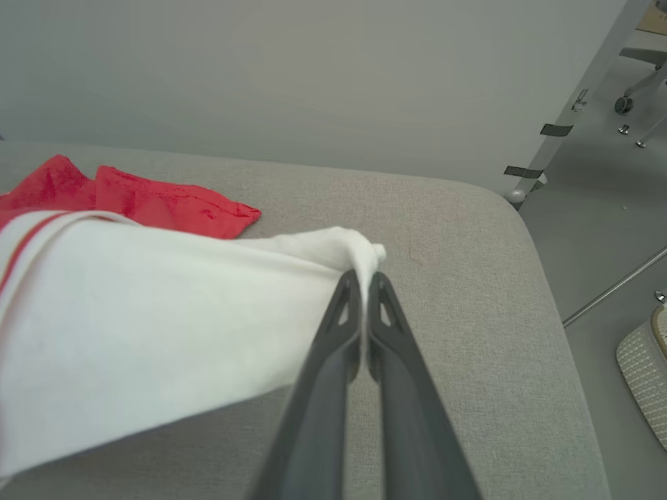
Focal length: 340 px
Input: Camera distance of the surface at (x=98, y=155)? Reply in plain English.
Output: About 19.0 in from the camera.
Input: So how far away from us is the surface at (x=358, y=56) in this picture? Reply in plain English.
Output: Roughly 19.8 in.
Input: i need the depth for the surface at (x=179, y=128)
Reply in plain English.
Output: The depth is 26.6 in.
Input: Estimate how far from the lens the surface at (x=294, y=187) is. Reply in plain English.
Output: 17.7 in or so.
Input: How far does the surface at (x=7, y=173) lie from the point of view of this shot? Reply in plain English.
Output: Somewhere near 17.3 in.
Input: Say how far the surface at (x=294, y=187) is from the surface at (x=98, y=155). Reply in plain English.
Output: Best guess: 11.2 in.
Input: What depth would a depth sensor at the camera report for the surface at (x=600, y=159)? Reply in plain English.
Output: 45.7 in.
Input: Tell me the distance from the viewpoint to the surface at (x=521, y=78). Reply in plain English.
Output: Around 18.9 in.
